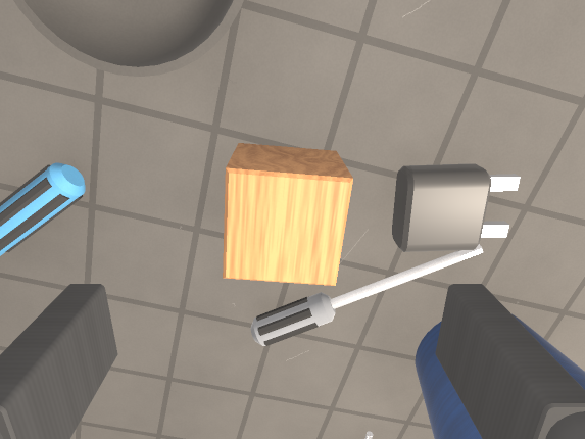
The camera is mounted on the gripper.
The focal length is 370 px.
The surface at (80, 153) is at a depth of 15.7cm.
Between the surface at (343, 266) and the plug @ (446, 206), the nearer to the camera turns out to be the plug @ (446, 206).
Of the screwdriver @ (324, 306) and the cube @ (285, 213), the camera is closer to the cube.
